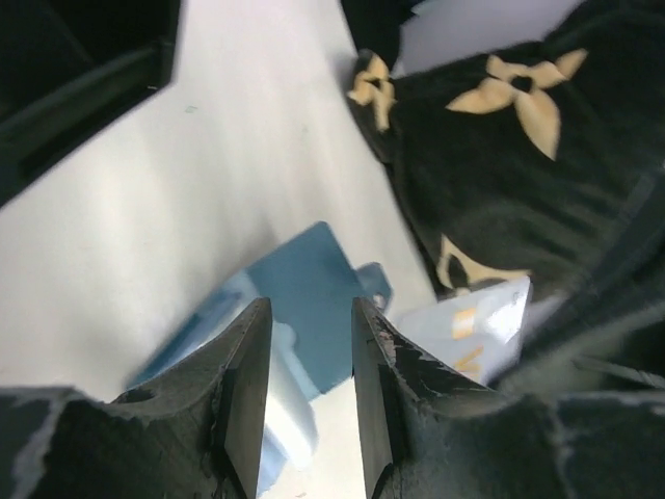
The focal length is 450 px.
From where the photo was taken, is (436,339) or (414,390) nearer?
(414,390)

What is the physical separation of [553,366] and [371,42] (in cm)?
51.2

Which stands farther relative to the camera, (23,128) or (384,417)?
(23,128)

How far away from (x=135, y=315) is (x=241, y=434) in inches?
5.78

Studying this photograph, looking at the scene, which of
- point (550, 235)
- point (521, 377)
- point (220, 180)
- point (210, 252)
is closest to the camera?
point (521, 377)

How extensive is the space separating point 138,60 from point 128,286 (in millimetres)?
102

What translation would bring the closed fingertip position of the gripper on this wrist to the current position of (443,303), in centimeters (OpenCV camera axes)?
(4.4, -0.1, 0.2)

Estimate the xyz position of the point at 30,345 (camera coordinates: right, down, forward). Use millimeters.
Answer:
(-116, 37, 167)

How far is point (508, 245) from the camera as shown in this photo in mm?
521

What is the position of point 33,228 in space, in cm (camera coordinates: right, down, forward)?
(-12.3, -0.9, 17.8)

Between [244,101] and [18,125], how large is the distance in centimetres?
20.6

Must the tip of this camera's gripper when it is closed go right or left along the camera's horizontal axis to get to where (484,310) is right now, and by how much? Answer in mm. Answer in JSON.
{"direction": "right", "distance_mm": 59}

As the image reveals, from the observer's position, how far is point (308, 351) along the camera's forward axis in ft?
0.95

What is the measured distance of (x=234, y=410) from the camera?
77mm

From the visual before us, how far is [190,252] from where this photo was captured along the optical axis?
24.9 cm

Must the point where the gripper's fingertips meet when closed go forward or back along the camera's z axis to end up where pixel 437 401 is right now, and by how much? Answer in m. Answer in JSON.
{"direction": "back", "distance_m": 0.082}

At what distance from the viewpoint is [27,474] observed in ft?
0.09

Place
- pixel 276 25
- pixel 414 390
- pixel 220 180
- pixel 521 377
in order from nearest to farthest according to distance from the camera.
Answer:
1. pixel 414 390
2. pixel 521 377
3. pixel 220 180
4. pixel 276 25

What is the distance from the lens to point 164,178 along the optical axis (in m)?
0.24

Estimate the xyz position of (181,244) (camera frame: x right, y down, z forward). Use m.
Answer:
(-0.083, -0.003, 0.244)

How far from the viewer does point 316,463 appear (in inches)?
11.91

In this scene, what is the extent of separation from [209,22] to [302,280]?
0.637ft

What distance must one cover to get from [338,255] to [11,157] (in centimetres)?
18.1

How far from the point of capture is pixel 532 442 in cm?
3.3

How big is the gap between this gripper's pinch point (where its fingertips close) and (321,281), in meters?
0.13

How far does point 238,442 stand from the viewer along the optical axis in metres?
0.08

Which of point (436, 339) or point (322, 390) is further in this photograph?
point (322, 390)
